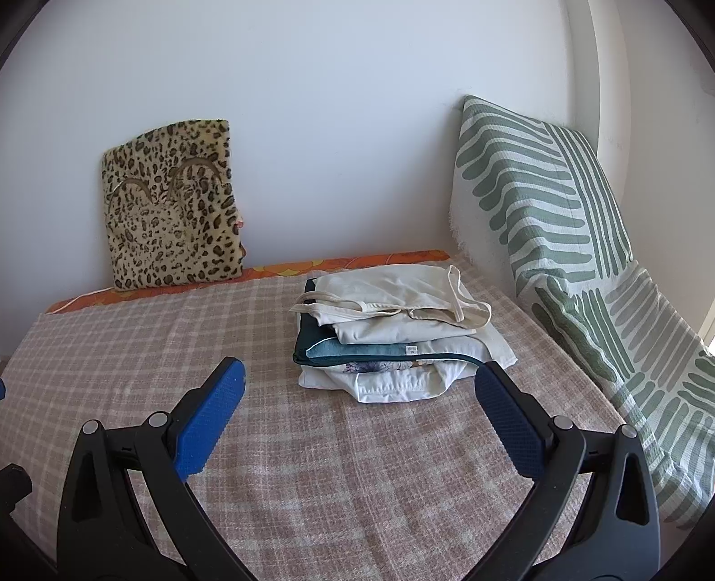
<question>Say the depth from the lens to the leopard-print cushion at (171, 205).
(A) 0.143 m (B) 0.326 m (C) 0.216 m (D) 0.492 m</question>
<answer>D</answer>
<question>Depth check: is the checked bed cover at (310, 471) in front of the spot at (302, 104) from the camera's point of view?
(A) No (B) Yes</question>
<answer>B</answer>
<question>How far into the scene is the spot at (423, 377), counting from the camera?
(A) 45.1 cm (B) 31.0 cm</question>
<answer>B</answer>
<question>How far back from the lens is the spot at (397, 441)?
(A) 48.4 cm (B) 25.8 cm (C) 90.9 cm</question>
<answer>B</answer>
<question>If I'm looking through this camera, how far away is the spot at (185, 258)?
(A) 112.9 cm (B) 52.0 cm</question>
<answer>B</answer>
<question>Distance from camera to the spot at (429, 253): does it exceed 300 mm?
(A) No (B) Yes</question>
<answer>B</answer>
